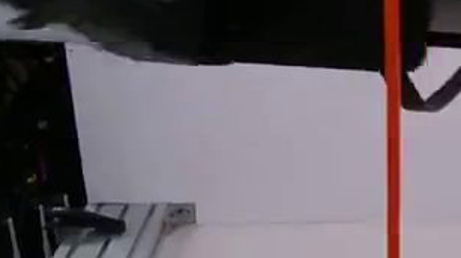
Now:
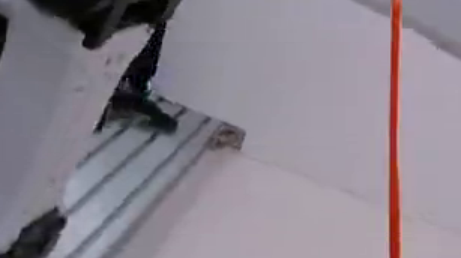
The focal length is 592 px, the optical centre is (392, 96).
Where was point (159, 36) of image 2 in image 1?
[76, 146]
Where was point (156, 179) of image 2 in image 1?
out of view
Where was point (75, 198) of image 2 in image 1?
out of view
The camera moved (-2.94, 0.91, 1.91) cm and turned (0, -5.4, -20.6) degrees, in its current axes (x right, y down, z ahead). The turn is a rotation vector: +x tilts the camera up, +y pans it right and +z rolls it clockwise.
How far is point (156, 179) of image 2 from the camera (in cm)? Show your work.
In image 1: out of view, so can't triangulate
Depth by eye ≈ 74.0 cm
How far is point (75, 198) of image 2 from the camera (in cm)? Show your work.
In image 1: out of view, so can't triangulate
Depth by eye ≈ 65.8 cm
